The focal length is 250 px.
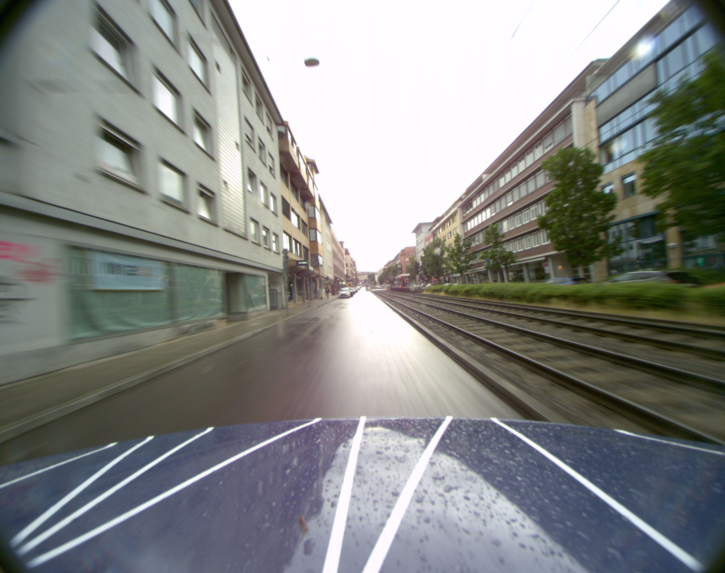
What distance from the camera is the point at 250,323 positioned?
41.5 feet

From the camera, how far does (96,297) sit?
19.3 feet

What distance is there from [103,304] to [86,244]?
1400 millimetres

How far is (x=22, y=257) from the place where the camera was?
4598mm

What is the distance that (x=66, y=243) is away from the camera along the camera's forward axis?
531cm

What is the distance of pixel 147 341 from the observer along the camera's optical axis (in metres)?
7.09

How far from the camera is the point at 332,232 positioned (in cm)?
5516

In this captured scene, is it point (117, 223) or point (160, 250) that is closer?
point (117, 223)

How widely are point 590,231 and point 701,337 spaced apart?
1639 cm

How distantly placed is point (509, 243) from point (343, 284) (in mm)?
44134

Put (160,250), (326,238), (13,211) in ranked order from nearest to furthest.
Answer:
(13,211), (160,250), (326,238)

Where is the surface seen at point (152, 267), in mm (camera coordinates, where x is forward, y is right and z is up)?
(7484, -6222, 635)

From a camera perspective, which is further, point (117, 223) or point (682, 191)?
point (682, 191)

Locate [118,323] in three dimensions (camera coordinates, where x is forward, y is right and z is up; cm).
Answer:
(640, -616, -86)

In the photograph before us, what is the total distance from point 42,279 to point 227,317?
8.37 m

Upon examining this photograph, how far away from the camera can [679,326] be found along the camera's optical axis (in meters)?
6.53

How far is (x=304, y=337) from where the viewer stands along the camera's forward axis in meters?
9.01

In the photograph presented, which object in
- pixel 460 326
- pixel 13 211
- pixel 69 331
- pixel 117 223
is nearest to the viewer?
pixel 13 211

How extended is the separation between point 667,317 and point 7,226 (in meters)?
15.3

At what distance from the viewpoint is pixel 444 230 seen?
63414 millimetres

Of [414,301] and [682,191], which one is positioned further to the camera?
[414,301]

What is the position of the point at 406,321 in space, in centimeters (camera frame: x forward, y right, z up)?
(1119, 186, -139)

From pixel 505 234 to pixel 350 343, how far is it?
29969mm
